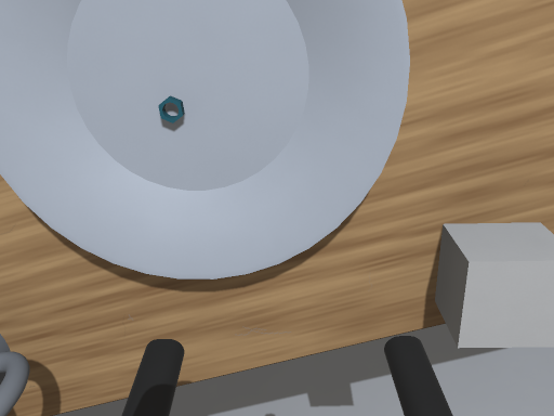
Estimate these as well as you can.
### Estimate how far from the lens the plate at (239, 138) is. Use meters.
0.230m.

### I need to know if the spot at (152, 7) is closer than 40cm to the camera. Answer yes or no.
Yes.

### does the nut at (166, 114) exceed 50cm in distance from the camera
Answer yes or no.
No.

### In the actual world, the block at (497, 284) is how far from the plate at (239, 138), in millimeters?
127mm.

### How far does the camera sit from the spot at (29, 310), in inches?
10.7in.

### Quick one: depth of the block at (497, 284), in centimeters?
21.7cm.

